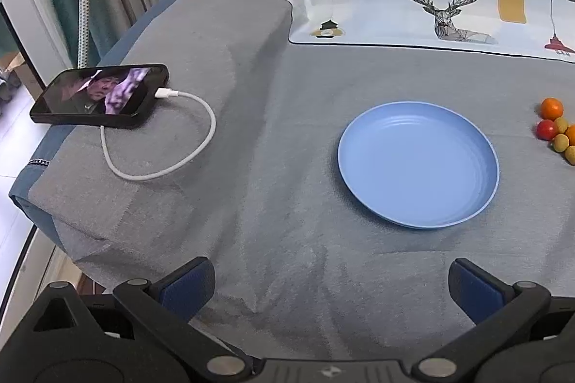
width (the blue plate) (inches) = 7.8
the small red tomato near (547, 131) distance to camera (inches) = 18.0
which nearer the blue plate vs the black phone = black phone
